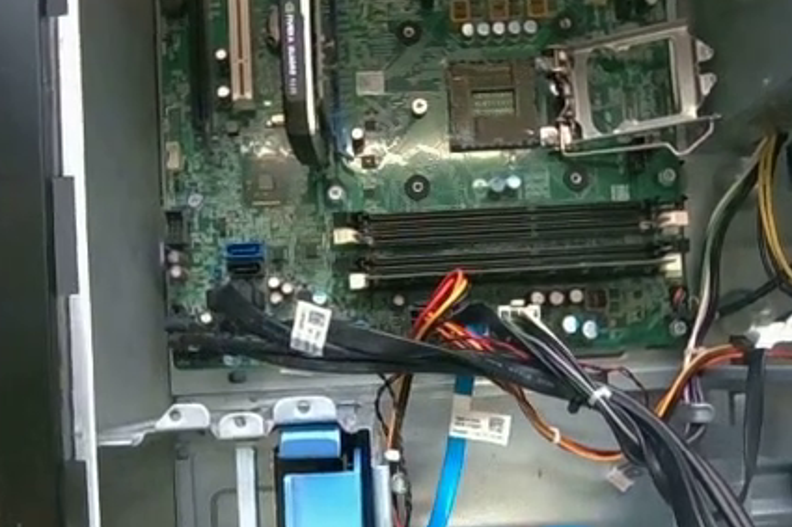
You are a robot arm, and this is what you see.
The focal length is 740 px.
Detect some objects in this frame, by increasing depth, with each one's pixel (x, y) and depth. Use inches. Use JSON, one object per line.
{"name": "blue plastic latch", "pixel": [321, 440], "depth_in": 7.9}
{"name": "silver metal bracket", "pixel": [181, 418], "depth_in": 8.1}
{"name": "black cable bundle", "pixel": [245, 330], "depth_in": 11.6}
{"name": "silver metal bracket", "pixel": [576, 129], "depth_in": 13.6}

